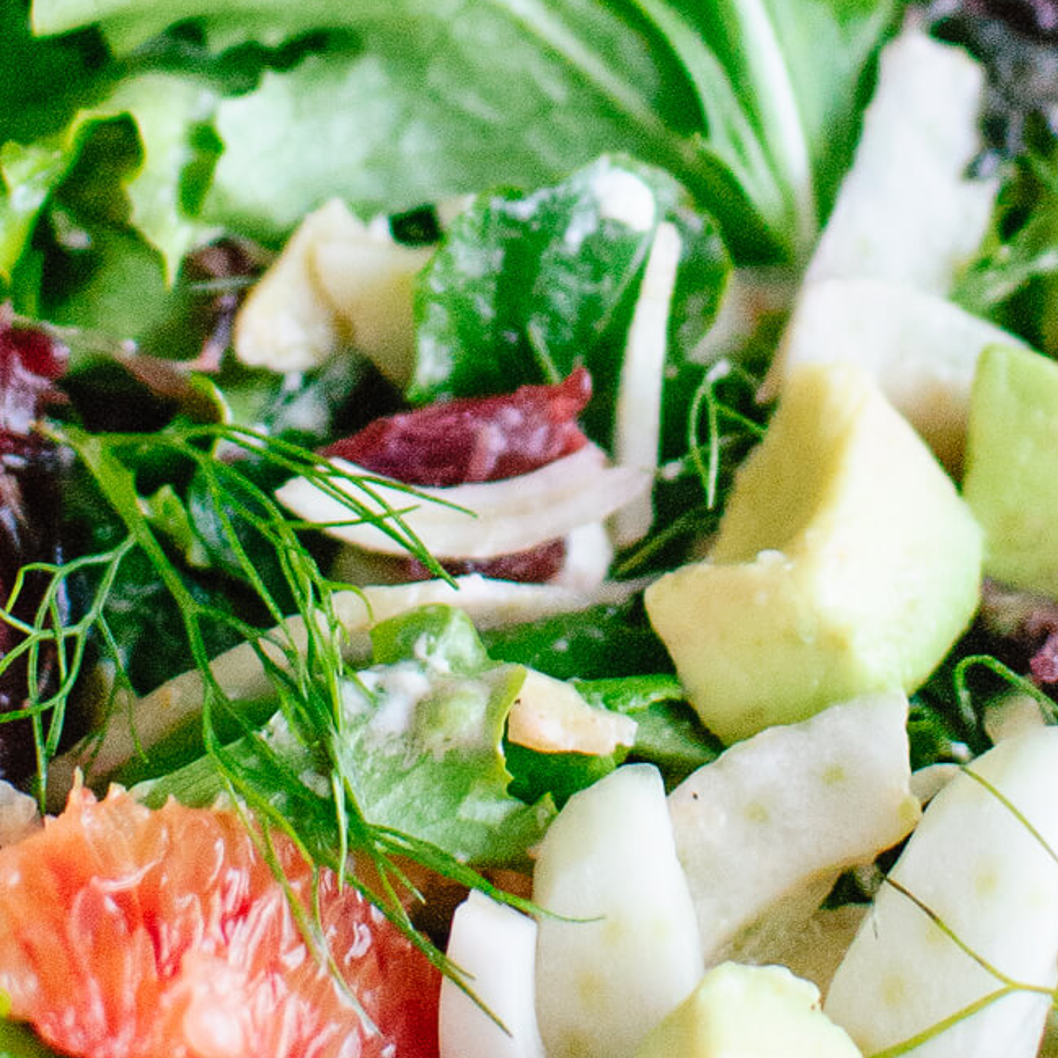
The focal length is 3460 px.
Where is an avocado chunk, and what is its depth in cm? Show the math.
Position in the image: (824, 563)
Opposite edges: (716, 736), (910, 429)
Span in the image = √((910 - 716)² + (736 - 429)²) = 363 px
Real span ≈ 3.0 cm
Distance from the camera = focal length × real span / span in the image = 3460 × 3.0 / 363 = 28.6 cm
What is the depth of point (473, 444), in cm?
30.4
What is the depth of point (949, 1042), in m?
0.27
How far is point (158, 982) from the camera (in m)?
0.26
